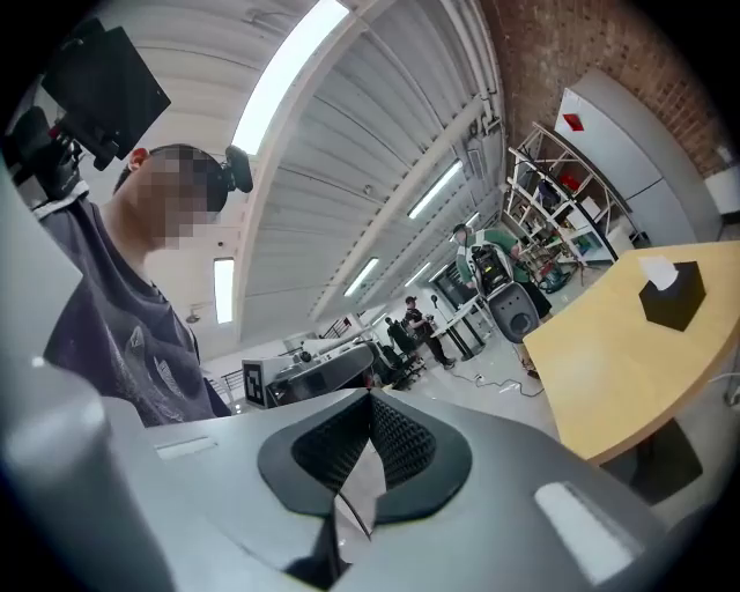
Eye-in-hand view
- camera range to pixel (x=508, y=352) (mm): 2096
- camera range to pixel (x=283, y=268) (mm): 2612
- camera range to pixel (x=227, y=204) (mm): 1288
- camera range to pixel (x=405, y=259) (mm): 4598
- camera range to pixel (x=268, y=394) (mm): 171
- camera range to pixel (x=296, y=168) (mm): 1453
